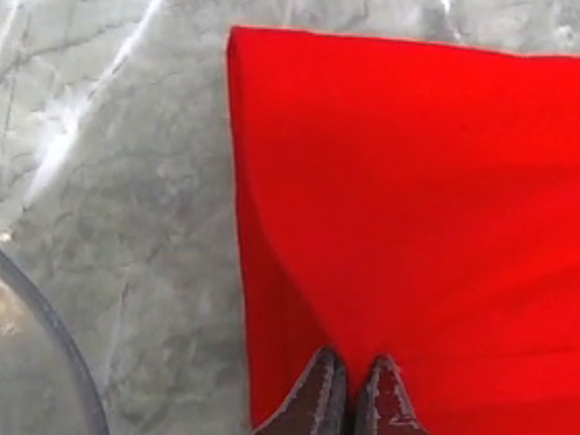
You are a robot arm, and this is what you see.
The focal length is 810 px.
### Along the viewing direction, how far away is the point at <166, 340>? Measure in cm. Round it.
~19 cm

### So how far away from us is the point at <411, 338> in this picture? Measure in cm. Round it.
~20 cm

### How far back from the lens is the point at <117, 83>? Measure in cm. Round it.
~19 cm

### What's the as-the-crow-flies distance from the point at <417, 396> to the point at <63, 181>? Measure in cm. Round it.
~10 cm

